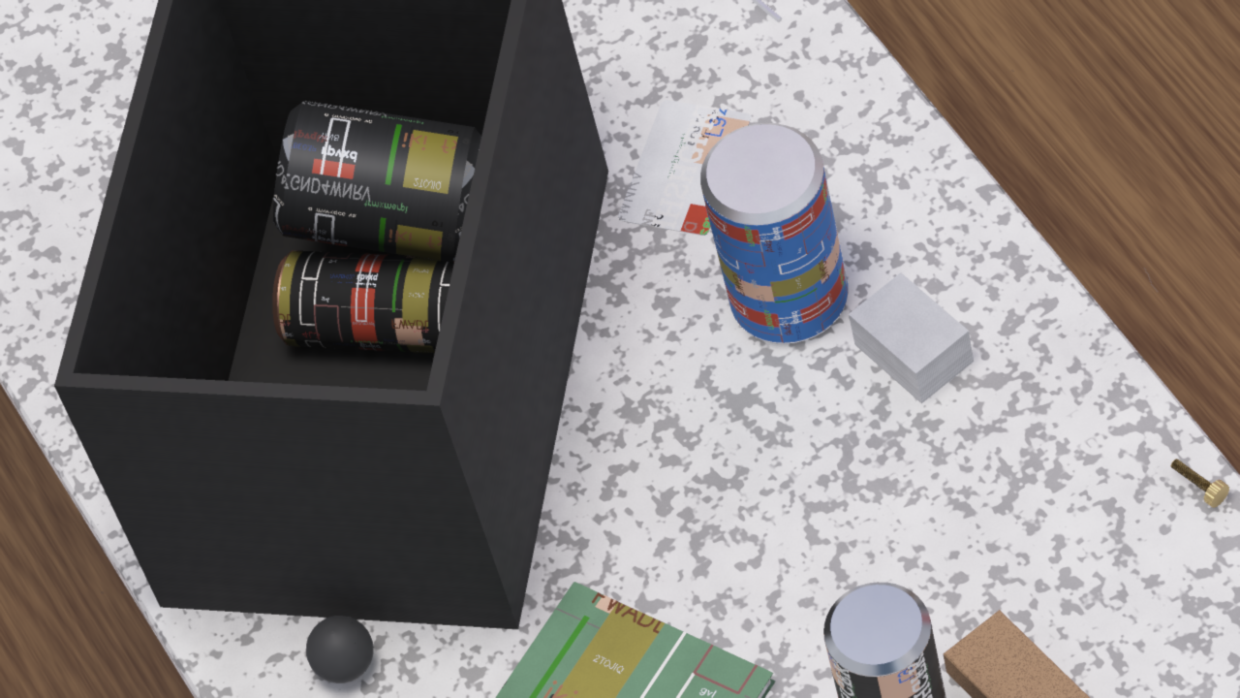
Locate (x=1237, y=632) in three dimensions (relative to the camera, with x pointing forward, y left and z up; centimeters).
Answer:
(230.3, -31.9, -14.6)

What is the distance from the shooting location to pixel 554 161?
240.2 cm

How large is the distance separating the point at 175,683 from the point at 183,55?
0.916 meters

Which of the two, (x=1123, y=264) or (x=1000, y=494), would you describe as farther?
(x=1123, y=264)

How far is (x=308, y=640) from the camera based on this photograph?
2.356 meters

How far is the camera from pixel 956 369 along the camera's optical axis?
241.3cm

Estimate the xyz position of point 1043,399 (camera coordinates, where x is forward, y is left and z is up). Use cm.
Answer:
(240.0, -22.8, -2.7)

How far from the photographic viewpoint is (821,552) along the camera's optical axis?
7.772ft

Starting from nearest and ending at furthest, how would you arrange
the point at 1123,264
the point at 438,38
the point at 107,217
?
the point at 107,217 < the point at 438,38 < the point at 1123,264

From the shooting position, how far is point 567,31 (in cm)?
241.7

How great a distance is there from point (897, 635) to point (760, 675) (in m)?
0.159

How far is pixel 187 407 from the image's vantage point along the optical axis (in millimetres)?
2232

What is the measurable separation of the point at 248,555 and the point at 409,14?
310 mm

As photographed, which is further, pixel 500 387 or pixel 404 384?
pixel 404 384

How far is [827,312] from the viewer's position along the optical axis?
2.432 meters

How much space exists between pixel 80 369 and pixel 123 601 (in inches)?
40.22

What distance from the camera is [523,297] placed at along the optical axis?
234.9 centimetres
